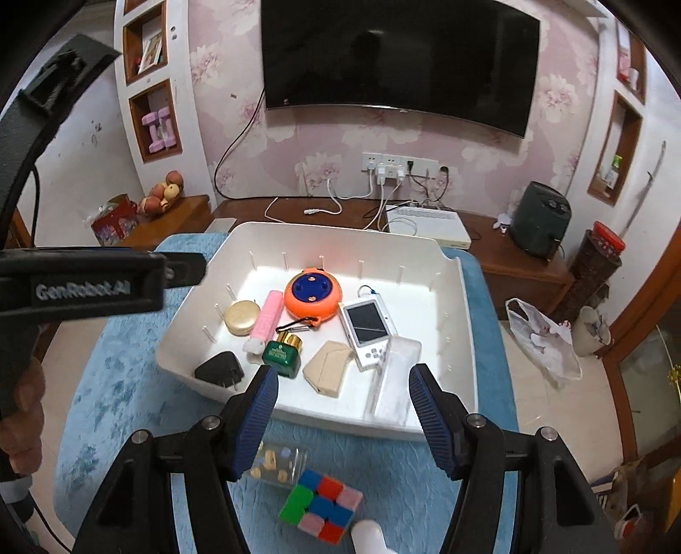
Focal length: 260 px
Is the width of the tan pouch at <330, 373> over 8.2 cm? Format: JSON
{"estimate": false}

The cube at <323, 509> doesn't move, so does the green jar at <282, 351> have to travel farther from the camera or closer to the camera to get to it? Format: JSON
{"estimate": "closer"}

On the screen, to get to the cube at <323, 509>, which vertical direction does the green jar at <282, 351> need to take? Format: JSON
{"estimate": "down"}

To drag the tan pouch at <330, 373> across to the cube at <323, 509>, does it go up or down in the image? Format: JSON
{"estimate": "down"}

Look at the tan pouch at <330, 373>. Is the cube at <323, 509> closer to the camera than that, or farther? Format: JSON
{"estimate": "closer"}

